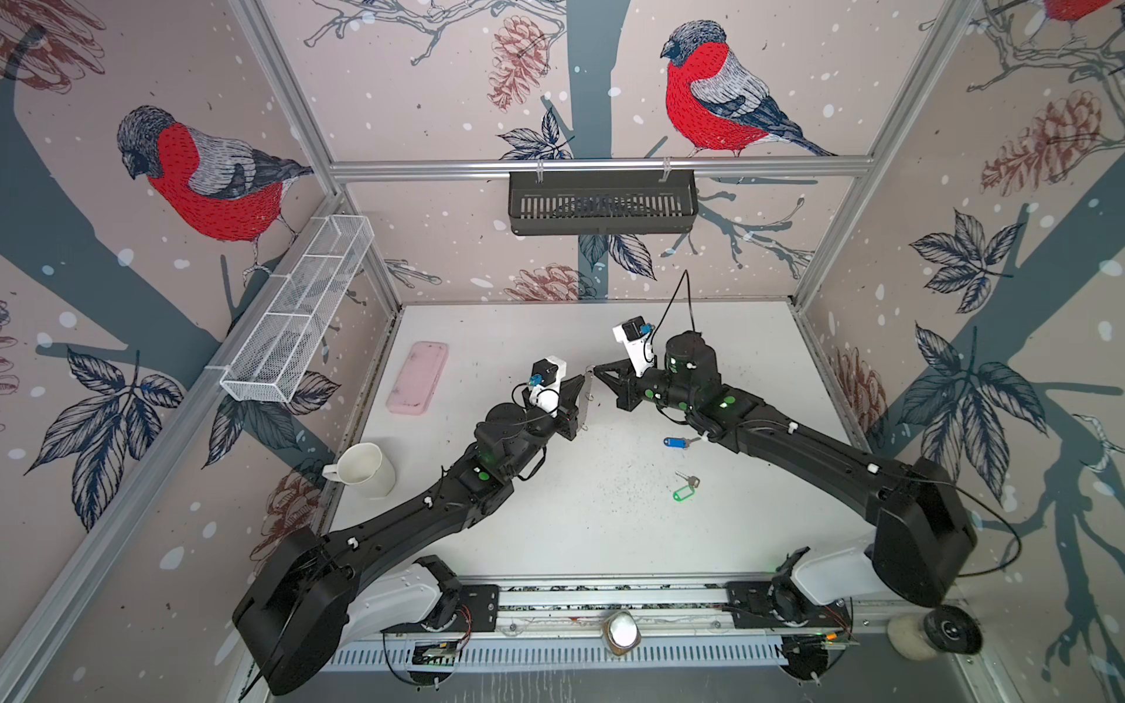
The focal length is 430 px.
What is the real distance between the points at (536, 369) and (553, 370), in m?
0.026
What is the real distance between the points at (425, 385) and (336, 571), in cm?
64.7
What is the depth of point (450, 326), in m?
1.233
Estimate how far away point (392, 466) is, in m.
0.904
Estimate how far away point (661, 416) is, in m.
0.721
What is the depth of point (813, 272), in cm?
118.0
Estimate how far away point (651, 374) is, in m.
0.697
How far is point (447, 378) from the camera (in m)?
1.093
